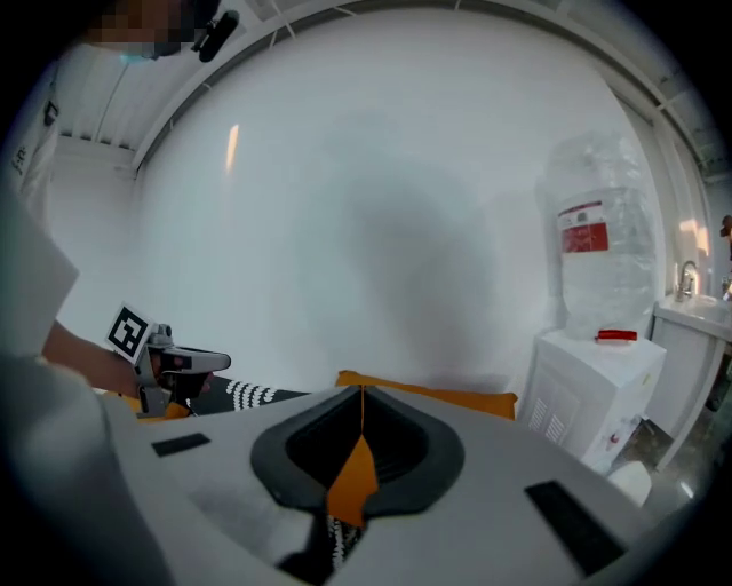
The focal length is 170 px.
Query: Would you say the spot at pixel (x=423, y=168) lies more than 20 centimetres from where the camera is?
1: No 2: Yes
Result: 2
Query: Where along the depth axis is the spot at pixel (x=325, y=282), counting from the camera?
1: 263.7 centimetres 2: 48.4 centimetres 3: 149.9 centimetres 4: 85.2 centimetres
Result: 2
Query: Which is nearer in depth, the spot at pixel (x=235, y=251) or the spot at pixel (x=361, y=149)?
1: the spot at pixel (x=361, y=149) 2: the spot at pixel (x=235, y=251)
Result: 1
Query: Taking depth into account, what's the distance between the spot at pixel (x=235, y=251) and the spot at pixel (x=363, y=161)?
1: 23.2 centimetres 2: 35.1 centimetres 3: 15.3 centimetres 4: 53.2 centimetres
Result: 4
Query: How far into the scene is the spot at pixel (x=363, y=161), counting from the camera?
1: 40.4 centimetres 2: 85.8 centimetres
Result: 1
